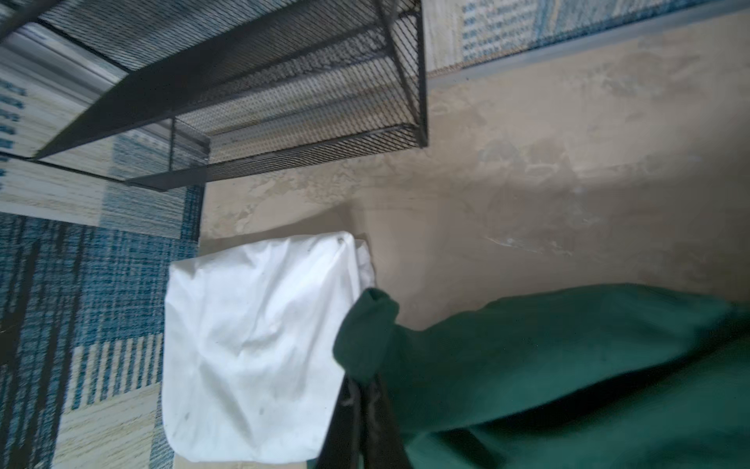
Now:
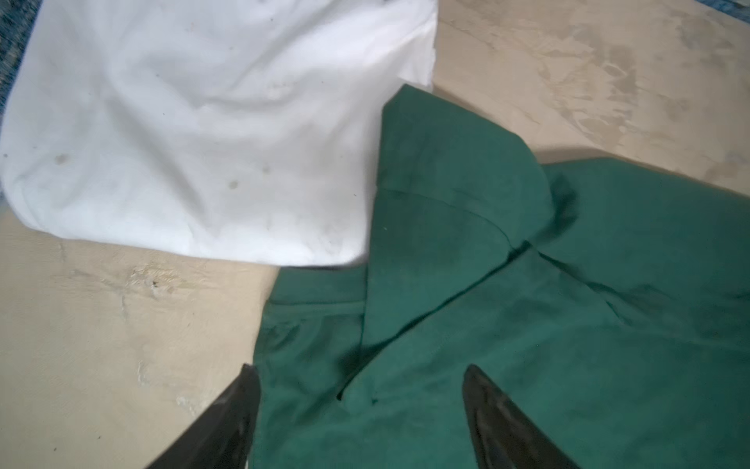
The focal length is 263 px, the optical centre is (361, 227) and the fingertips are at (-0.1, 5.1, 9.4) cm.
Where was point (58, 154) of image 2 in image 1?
[185, 414]
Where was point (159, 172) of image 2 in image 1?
[226, 413]
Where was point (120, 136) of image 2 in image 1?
[207, 391]
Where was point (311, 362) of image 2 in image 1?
out of view
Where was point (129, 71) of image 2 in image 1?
[205, 344]
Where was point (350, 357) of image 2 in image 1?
out of view
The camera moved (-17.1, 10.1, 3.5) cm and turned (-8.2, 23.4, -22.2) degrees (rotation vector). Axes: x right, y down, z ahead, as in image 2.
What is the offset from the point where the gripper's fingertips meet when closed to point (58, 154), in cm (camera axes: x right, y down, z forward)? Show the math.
Same point in image 1: (185, 414)
Lens distortion: small
Without the rotation = (185, 414) rotated by (8.2, -23.4, 22.2) degrees = (-109, 310)
Shift in x = -109 - 58 = -167 px
Pixels from centre = -109 - 361 = -470 px
Depth = (focal length × move right - pixels from centre × move ahead) / shift = (263 × (-17.1) - (-470) × 3.5) / (-167) = (-4497.3 - (-1645)) / (-167) = -2852.3 / (-167) = 17.1 cm
Right of the camera ≈ -19.8 cm
Down from the camera ≈ -4.4 cm
Offset = (right, down, depth) - fingertips = (-19.8, -4.4, 17.1) - (-0.1, 5.1, 9.4) = (-19.7, -9.5, 7.7) cm
If I closed now, would that point be between the fingertips? no
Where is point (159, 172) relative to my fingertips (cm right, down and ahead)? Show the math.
Same point in image 1: (226, 413)
Lens distortion: small
Without the rotation = (226, 413) rotated by (8.2, -23.4, 22.2) degrees = (-21, 321)
Shift in x = -21 - 159 = -180 px
Pixels from centre = -21 - 361 = -382 px
Depth = (focal length × move right - pixels from centre × move ahead) / shift = (263 × (-17.1) - (-382) × 3.5) / (-180) = (-4497.3 - (-1337)) / (-180) = -3160.3 / (-180) = 17.6 cm
Right of the camera ≈ -13.5 cm
Down from the camera ≈ -3.4 cm
Offset = (right, down, depth) - fingertips = (-13.5, -3.4, 17.6) - (-0.1, 5.1, 9.4) = (-13.4, -8.5, 8.2) cm
If I closed now, would that point be between the fingertips? no
